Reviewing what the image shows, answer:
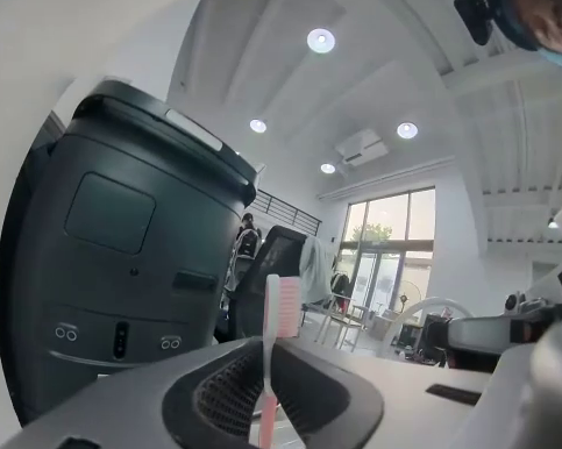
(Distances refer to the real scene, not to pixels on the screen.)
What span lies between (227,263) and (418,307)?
18.11 inches

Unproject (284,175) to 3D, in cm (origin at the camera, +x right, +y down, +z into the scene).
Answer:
(13.8, -179.5, 634.9)

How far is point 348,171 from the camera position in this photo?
20.768ft

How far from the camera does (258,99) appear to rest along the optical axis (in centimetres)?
468.5

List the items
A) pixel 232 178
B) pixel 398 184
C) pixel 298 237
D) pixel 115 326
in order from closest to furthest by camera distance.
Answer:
pixel 115 326 → pixel 232 178 → pixel 298 237 → pixel 398 184

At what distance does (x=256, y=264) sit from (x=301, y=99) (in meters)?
5.26

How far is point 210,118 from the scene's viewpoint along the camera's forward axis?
5.00 meters

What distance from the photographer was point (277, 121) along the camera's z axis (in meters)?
5.29

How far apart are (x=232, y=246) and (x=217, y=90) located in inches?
237.99

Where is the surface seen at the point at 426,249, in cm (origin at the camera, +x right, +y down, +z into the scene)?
(383.4, 53.4, 393.8)

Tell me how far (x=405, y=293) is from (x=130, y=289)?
17.641ft

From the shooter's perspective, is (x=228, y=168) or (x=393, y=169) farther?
(x=393, y=169)

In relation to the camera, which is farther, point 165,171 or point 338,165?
point 338,165

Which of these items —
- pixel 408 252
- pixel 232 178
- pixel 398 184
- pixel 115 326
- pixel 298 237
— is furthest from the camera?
pixel 398 184

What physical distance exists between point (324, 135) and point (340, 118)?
0.81 metres

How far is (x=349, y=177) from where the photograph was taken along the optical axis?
6244 millimetres

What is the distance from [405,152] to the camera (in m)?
4.62

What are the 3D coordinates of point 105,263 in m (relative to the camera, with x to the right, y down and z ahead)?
(-0.326, 0.062, 0.230)

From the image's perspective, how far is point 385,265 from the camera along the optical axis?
479.1 centimetres

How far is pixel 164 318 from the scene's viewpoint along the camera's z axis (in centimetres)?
30.7

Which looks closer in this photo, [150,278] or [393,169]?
[150,278]

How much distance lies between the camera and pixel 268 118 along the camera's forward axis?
5220 millimetres

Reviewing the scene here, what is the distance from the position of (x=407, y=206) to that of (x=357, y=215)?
5.935ft
